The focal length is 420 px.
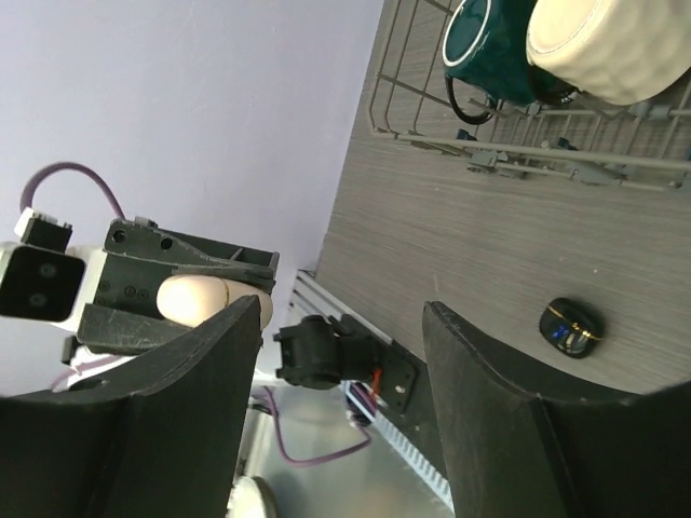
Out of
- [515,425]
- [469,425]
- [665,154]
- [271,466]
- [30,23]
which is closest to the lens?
[515,425]

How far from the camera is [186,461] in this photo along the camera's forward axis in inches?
3.27

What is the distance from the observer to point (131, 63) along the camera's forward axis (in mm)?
638

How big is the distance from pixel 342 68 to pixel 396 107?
20.8 centimetres

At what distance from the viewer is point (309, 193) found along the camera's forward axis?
83.7 cm

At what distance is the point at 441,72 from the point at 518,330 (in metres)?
0.366

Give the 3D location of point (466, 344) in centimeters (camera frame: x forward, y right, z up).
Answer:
(9.7, 2.8, -2.0)

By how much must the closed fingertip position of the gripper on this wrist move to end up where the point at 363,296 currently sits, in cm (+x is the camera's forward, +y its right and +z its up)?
(52.3, 2.8, -4.2)

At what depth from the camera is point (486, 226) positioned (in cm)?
48.1

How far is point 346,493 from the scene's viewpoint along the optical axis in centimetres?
63.5

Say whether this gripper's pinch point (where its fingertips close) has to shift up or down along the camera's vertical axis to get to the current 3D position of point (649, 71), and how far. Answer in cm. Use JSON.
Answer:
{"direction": "up", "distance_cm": 14.7}

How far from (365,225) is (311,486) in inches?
17.95

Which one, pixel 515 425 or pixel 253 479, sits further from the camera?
pixel 253 479

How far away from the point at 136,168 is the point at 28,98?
162 mm

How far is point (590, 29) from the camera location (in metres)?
0.270

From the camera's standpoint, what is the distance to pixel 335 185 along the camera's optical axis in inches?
33.96

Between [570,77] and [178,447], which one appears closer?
[178,447]

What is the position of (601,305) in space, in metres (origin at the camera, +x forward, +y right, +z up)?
(0.362, 0.220, -0.041)

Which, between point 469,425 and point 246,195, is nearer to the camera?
point 469,425

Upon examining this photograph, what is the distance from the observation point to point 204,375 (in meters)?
0.093

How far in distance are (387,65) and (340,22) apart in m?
0.161

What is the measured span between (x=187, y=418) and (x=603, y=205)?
1.299ft

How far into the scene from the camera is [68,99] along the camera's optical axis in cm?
61.2

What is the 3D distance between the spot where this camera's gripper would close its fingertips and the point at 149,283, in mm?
156

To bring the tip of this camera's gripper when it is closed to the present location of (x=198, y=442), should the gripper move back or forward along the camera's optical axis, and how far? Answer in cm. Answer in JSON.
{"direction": "back", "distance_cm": 6.0}

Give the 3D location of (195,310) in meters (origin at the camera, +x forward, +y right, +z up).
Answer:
(0.173, -0.062, -0.021)

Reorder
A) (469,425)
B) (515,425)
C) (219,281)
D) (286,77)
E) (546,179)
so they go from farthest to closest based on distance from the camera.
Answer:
(286,77) → (546,179) → (219,281) → (469,425) → (515,425)
